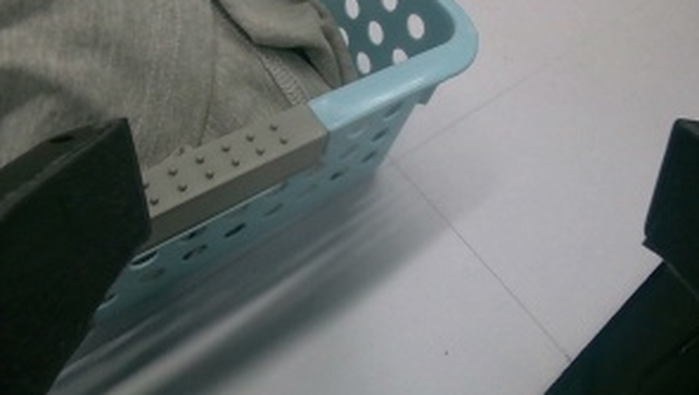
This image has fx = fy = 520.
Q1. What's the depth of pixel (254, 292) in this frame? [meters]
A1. 0.187

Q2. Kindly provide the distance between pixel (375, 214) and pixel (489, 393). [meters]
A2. 0.080

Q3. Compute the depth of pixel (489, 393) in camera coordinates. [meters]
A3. 0.185

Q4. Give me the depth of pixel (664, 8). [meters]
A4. 0.328

